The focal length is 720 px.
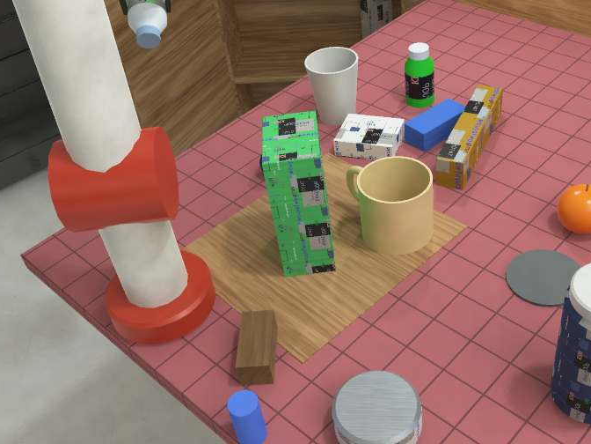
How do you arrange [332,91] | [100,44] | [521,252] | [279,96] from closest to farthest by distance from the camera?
[100,44] → [521,252] → [332,91] → [279,96]

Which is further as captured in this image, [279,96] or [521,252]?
[279,96]

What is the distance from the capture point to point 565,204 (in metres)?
0.833

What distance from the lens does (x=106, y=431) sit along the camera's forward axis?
5.104 ft

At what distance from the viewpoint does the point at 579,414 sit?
658 mm

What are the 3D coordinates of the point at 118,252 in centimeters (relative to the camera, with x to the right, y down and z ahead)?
(-18.4, 3.2, 75.7)

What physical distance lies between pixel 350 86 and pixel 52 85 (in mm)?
507

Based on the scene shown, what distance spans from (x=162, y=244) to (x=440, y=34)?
2.398 ft

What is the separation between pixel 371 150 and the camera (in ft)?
3.304

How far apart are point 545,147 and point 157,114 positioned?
103.8 centimetres

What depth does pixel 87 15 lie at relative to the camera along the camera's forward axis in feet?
2.033

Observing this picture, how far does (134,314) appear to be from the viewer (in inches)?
31.72

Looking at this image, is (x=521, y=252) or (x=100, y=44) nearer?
(x=100, y=44)

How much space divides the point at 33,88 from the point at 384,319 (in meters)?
1.886

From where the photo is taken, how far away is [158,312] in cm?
80.4

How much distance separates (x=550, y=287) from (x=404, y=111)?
0.410m

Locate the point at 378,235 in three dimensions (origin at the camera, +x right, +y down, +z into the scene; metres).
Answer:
(0.100, 0.016, 0.858)

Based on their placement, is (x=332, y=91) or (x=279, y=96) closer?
(x=332, y=91)

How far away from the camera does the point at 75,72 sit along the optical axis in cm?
63.5

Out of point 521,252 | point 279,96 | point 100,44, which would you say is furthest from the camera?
point 279,96

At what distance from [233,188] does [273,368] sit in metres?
0.332

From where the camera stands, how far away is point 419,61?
3.472ft

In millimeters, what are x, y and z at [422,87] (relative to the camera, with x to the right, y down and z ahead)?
(192, -202, 1079)
